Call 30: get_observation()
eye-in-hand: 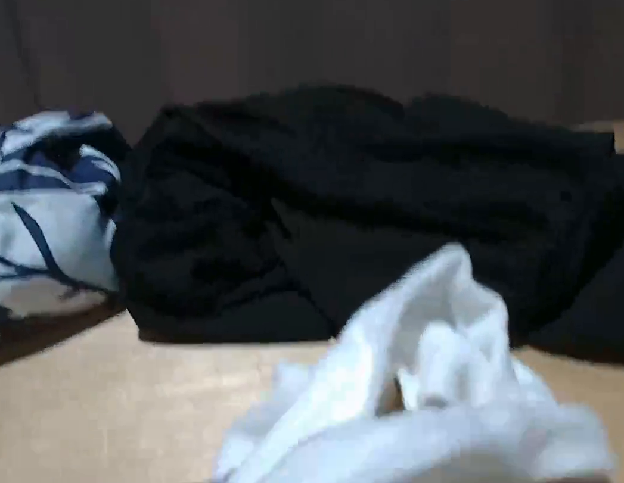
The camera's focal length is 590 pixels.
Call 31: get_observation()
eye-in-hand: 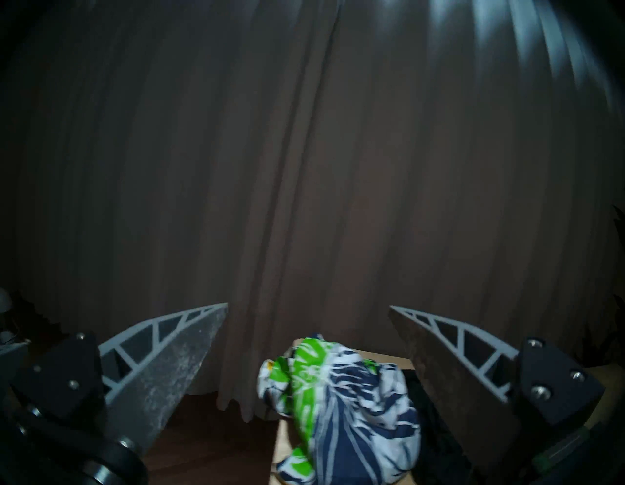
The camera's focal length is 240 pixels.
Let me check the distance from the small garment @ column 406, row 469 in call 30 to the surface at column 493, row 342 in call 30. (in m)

Best guess: 0.067 meters.

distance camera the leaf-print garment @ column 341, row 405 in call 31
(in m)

Depth: 0.214 meters.

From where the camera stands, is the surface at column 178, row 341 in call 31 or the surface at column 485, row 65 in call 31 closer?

The surface at column 178, row 341 in call 31 is the nearer one.

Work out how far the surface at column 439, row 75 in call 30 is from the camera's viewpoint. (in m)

Roughly 1.031 meters.

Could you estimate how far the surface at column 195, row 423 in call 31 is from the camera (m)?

It's 0.923 meters away.

